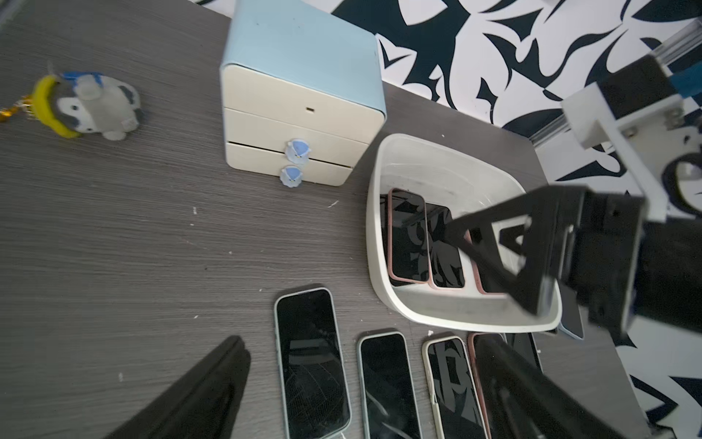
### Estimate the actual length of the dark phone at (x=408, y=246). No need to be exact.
~6 inches

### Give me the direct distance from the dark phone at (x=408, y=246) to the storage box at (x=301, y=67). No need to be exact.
~11 inches

